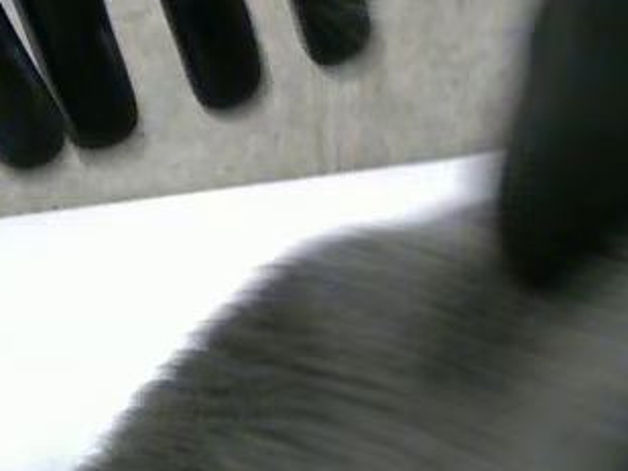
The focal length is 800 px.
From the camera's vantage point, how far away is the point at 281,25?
633 mm

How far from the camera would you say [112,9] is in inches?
23.03

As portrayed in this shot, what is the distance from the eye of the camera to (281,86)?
64.5cm

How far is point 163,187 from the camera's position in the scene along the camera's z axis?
0.634 metres

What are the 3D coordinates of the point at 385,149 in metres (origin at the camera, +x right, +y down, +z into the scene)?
(0.061, -0.075, 0.691)

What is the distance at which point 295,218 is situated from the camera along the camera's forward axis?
0.560 meters

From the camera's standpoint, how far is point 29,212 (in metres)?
0.602

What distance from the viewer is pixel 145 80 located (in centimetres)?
60.7

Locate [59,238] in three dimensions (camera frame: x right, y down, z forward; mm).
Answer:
(-177, 2, 547)

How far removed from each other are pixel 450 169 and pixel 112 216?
0.918 ft

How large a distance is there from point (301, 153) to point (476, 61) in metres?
0.176

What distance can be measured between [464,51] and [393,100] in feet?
0.253

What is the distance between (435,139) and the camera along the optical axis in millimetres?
704

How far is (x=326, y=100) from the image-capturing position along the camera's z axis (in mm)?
661

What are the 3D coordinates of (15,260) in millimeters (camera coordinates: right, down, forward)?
(-192, 16, 505)
